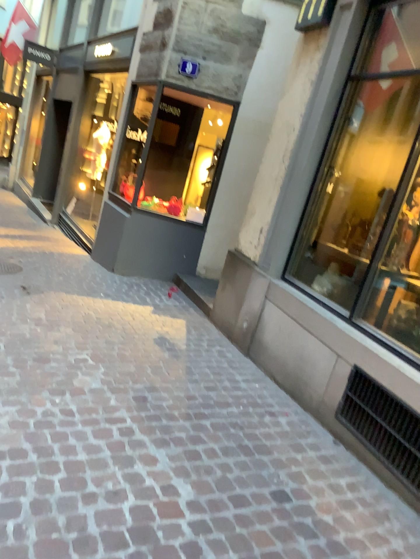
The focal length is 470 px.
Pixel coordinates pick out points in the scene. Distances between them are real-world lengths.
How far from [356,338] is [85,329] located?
1.98m

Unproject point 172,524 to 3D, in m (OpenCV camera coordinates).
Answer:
(-0.13, 0.92, 1.70)

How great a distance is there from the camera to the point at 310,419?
283 cm

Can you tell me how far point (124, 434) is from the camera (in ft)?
7.29

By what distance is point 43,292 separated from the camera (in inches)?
168

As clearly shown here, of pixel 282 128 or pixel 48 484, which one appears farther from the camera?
pixel 282 128

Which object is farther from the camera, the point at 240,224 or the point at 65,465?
the point at 240,224

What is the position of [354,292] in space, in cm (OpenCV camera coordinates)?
(100, 13, 322)

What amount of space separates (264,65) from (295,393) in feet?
8.84

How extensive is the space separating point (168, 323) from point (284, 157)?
1.74m

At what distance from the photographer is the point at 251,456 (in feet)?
7.48

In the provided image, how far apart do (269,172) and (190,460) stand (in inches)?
99.3

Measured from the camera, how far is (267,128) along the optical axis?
4113 millimetres

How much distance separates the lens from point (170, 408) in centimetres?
259

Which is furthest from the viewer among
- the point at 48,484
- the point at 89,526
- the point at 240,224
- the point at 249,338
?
the point at 240,224

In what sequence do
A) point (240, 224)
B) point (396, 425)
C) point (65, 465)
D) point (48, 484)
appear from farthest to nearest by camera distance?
1. point (240, 224)
2. point (396, 425)
3. point (65, 465)
4. point (48, 484)

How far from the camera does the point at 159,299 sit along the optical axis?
4.99 m

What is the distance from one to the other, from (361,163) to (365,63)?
682 millimetres

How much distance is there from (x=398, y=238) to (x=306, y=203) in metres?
0.84

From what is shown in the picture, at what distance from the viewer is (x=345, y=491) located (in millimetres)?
2172

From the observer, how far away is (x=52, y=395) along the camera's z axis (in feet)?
8.02

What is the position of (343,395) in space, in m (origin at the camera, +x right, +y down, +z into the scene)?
(0.76, 0.69, 2.65)

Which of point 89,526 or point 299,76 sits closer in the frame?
point 89,526
